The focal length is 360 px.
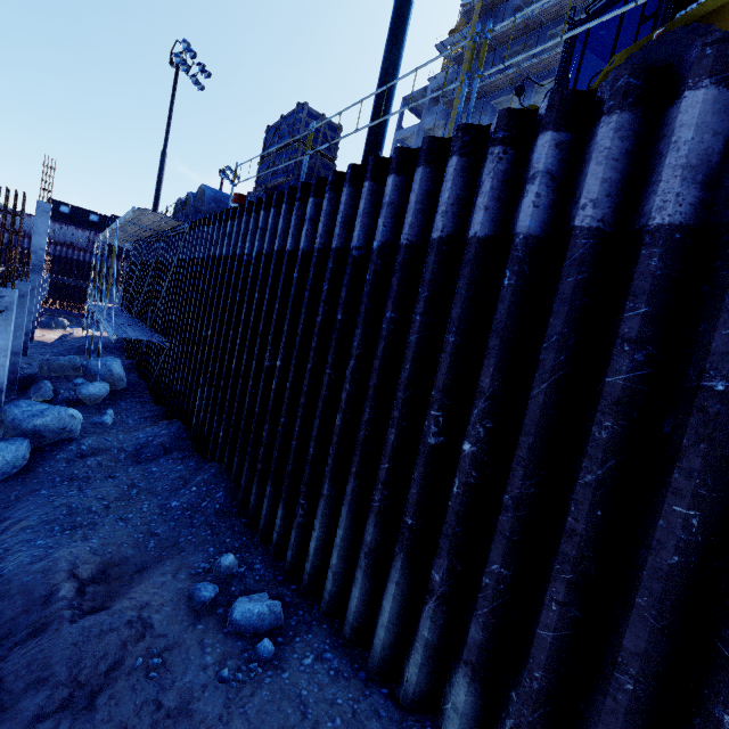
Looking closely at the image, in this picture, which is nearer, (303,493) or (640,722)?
(640,722)

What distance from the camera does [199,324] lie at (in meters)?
10.2

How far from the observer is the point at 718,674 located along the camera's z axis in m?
2.12

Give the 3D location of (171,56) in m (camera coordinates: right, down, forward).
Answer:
(-10.92, -17.43, 20.62)

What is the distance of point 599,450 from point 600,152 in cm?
229

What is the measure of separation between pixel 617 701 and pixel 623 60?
7.24 m

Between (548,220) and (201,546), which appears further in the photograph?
(201,546)

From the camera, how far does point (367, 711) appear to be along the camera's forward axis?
3594mm

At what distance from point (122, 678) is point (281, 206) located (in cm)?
734

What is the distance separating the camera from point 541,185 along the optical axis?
126 inches

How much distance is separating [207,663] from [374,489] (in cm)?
256

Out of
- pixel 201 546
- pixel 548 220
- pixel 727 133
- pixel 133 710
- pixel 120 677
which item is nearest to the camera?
pixel 727 133

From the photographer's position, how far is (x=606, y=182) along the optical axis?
9.25 feet

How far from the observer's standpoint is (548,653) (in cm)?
276

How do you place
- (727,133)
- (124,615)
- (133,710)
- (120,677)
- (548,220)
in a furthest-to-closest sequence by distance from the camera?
(124,615) → (120,677) → (133,710) → (548,220) → (727,133)

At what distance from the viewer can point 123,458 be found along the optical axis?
8.92 meters

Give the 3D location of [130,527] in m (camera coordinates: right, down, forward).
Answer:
(-4.11, 2.87, 6.40)

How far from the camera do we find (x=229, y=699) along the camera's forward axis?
11.7 feet

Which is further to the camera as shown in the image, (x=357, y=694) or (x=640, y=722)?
(x=357, y=694)

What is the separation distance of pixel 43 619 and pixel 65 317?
133 feet

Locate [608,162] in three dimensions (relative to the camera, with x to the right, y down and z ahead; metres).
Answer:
(1.88, -1.56, 2.81)

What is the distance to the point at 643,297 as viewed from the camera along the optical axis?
2537 millimetres

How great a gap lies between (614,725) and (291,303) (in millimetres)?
5991
